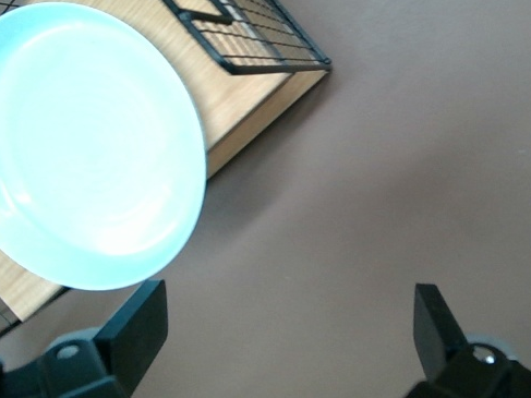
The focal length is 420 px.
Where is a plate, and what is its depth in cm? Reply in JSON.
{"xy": [87, 145], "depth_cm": 28.1}
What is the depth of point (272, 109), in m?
0.383
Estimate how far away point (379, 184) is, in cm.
42.2
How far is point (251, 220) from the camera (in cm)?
45.6
